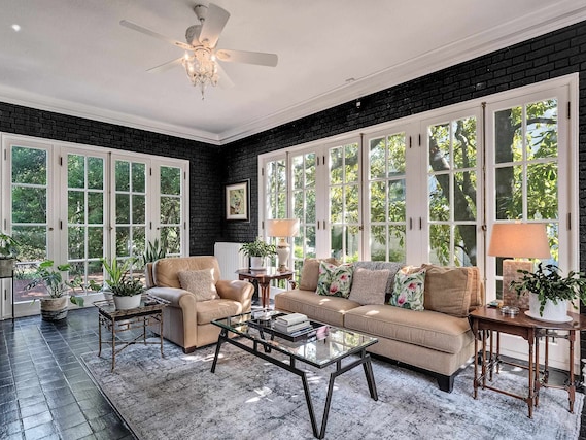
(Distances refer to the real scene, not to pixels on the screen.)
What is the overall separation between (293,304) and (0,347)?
2.97 meters

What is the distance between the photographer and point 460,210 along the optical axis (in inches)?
135

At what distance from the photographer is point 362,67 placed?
3705 mm

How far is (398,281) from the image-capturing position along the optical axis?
3244mm

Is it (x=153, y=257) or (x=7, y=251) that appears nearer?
(x=7, y=251)

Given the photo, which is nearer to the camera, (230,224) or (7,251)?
(7,251)

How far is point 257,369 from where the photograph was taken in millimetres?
2868

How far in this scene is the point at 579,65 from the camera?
9.05 feet

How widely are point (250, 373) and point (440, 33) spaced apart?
3379 millimetres

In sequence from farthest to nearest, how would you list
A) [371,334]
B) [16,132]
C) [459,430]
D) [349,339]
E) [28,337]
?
[16,132] → [28,337] → [371,334] → [349,339] → [459,430]

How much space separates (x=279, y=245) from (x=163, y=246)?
2.28 metres

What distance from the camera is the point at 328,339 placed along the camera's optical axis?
7.98 feet

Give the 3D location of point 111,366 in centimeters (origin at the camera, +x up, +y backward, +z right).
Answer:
(-126, -289, -157)

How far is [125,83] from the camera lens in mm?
4053

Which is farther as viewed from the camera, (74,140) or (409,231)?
(74,140)

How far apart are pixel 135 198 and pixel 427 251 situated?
14.5 ft

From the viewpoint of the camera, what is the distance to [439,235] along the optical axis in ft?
11.8

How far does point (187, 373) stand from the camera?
2769mm

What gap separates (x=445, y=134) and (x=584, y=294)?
194 centimetres

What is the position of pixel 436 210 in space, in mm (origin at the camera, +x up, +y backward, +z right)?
(98, -3619, 1506)

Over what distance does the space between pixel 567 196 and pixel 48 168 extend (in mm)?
5939

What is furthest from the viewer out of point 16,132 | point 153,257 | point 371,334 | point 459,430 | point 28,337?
point 153,257

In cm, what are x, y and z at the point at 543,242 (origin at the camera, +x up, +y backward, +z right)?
(-16, -240, 174)
